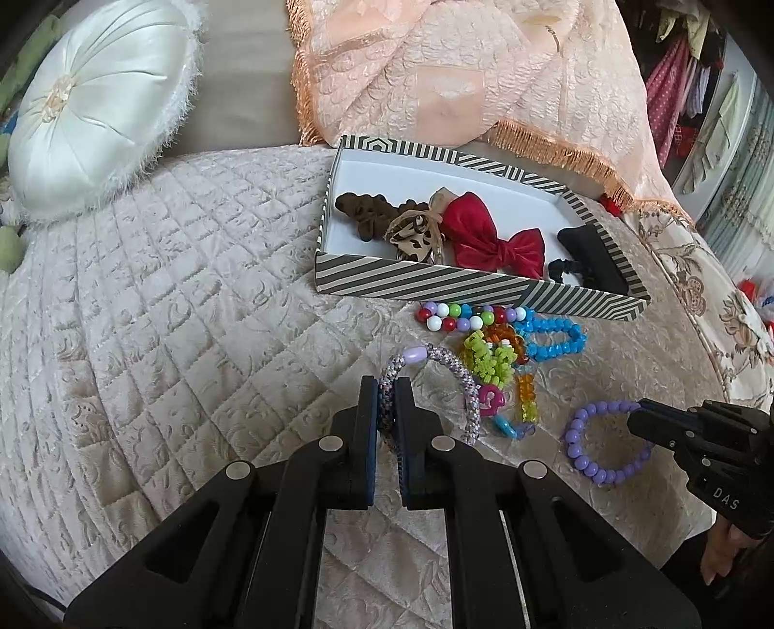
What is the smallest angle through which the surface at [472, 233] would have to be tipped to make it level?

~41°

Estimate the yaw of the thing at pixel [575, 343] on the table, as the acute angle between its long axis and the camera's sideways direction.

~12°

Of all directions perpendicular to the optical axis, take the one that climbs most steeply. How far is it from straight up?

~50°

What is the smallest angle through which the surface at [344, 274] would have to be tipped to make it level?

~89°

